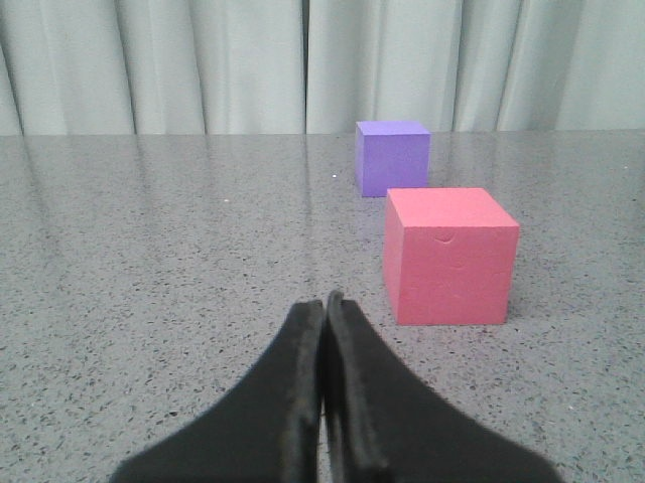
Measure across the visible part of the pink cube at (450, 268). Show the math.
Real size ≈ 7.9 cm
Edge pixels: (450, 188), (450, 323)
Apparent size = 323 − 188 = 135 px
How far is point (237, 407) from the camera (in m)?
0.072
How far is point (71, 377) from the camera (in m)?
0.235
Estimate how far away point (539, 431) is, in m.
0.204
